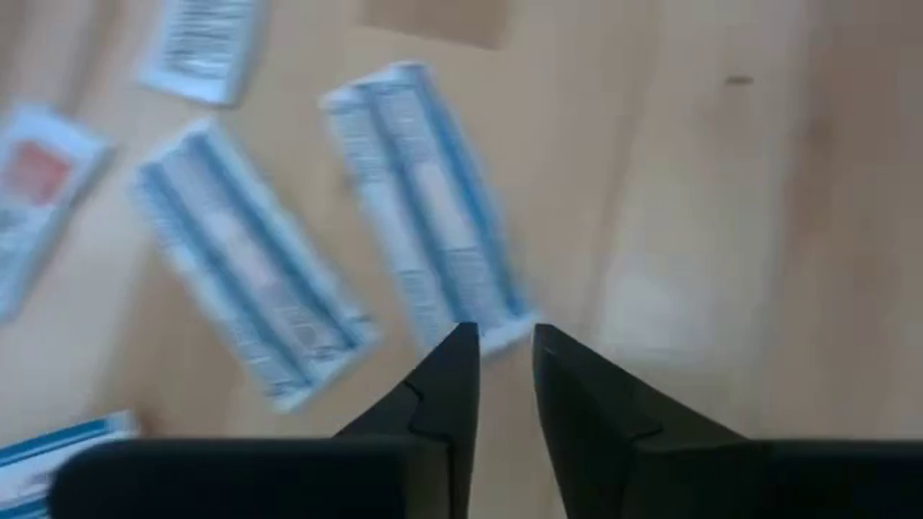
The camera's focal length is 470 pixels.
Q1. Would moving the narrow white-and-blue strip packet at <33, 456> a bit to the left, as the camera sees it, bring it sideways closer to the bandage packet at <427, 206>?
A1. no

Q2. To move the narrow white-and-blue strip packet at <33, 456> onto the spot of the bandage packet at <427, 206> by the shortest path, which way does it go in the image, right or left?
A2. right

Q3. Would the bandage packet at <427, 206> have a bigger row number than the narrow white-and-blue strip packet at <33, 456> in an image array where row 0 is the top?
A3. no

